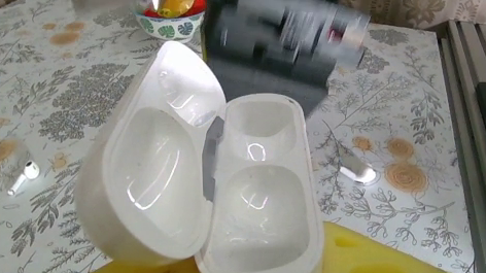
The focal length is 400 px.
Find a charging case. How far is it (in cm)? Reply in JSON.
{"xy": [256, 223], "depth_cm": 6.9}
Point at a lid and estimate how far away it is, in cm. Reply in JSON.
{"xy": [149, 161], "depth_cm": 6.8}
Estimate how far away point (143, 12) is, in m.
0.557
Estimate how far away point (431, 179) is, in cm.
37.7
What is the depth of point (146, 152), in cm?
6.8
